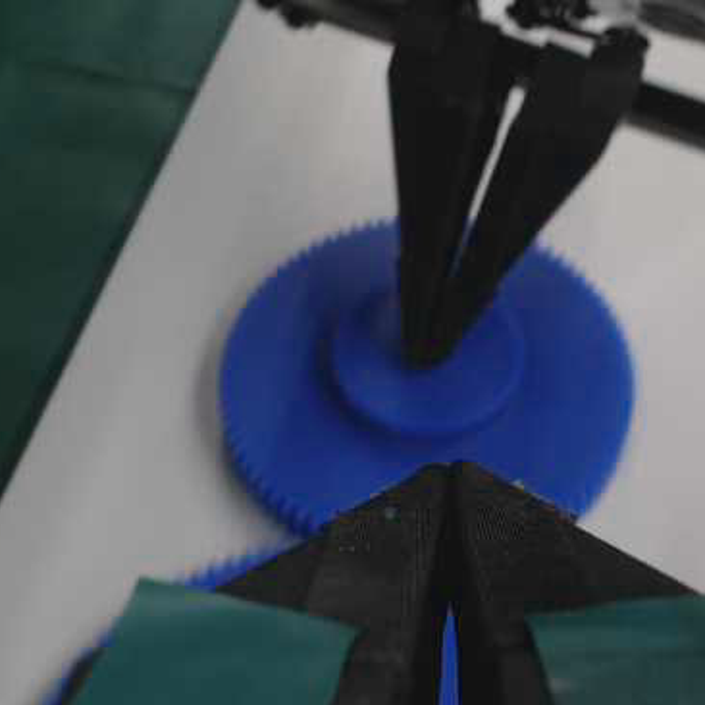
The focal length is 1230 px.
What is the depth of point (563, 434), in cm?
35.1
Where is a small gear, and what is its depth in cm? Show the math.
Pixel: (586, 386)
Opposite edges: (221, 386), (630, 358)
Size in pixels = √((630 − 221)² + (386 − 358)²) = 410 px
Actual size ≈ 12.2 cm
Depth = focal length × actual size / size in pixels = 1230 × 12.2 / 410 = 36.6 cm
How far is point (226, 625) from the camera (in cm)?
8.8
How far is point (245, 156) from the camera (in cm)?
42.5
